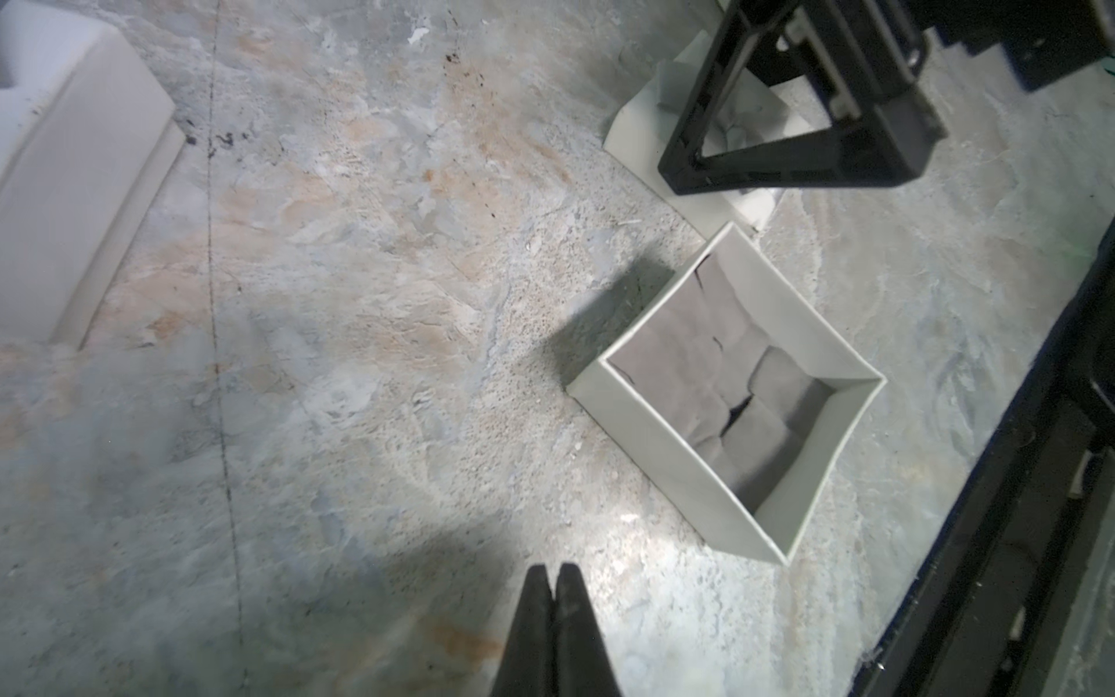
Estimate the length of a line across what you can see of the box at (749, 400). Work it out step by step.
Real size ≈ 7.7 cm
Edges: (659, 488), (828, 325)
Apparent size = √((828 - 659)² + (488 - 325)²) = 235 px
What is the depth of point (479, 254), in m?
0.14
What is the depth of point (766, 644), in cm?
13.1
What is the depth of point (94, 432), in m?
0.10
